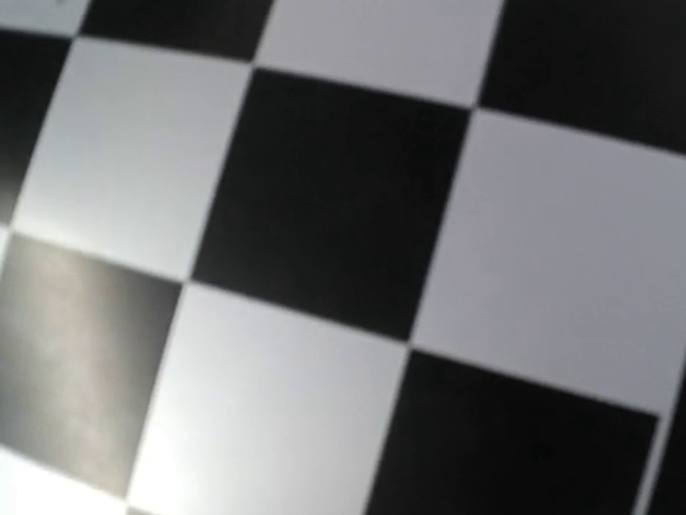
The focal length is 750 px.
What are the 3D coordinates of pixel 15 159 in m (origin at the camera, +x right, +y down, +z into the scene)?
(-0.051, -0.015, 0.110)

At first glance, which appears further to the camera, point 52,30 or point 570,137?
point 52,30

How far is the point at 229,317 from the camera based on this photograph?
0.10 metres

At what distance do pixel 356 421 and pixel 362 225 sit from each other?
25 mm

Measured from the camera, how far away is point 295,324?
95 mm

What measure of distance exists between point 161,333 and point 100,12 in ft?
0.17

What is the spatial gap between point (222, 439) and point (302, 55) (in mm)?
53

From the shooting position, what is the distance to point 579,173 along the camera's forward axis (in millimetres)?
91

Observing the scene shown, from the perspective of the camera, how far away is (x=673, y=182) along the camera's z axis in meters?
0.09

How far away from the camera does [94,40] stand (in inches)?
4.34

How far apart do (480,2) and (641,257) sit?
4.0cm

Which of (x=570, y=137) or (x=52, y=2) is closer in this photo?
(x=570, y=137)

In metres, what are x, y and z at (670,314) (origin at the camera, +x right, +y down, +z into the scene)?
(0.040, 0.007, 0.086)

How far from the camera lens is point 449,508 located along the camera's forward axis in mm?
85

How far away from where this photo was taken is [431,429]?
8.9 cm

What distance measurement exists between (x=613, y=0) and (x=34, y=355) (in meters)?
0.10

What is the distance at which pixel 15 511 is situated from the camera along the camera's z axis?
3.95 inches

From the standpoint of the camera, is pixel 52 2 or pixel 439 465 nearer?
pixel 439 465

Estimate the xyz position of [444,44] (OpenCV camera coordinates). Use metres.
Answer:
(0.014, -0.029, 0.098)

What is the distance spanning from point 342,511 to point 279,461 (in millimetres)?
10

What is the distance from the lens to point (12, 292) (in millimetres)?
107
